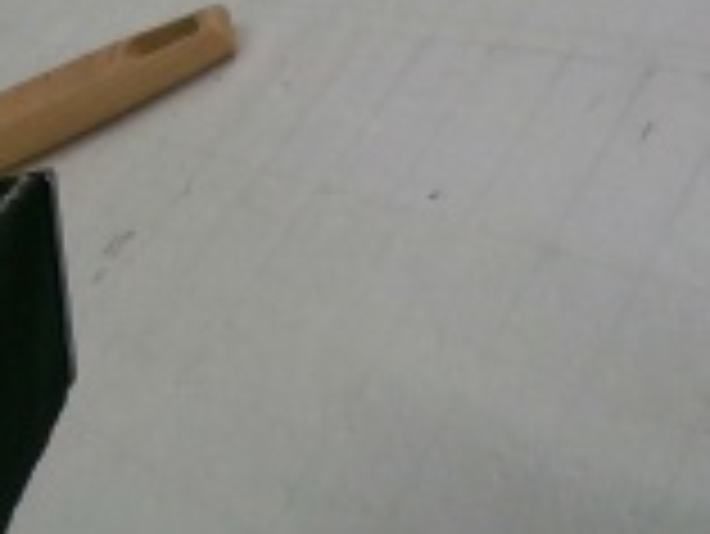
nearer the camera? the spot at (241, 92) or the spot at (133, 436)
Answer: The spot at (133, 436)
Between the spot at (662, 156) and the spot at (219, 56), which is further from where the shot was taken?
Answer: The spot at (219, 56)
Let me know the depth of the spot at (201, 337).
Answer: 8.3in
Could you work out the distance between the spot at (201, 337) and the spot at (219, 56)?
Answer: 3.6in
Estimate the real-world distance between the spot at (169, 436) and the spot at (133, 436).
Answer: 0.4in
The spot at (431, 110) — depth?
Answer: 8.7in
Does the spot at (169, 436) sit beyond the 10in mark from the camera?
Answer: Nope
